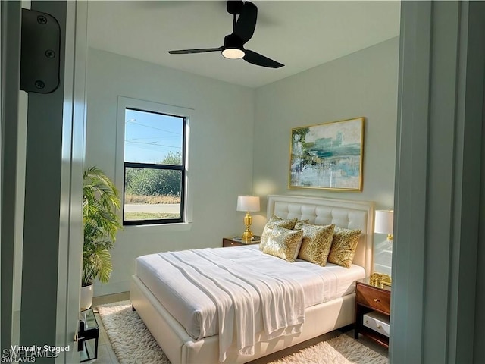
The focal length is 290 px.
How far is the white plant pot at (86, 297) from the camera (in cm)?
293.2
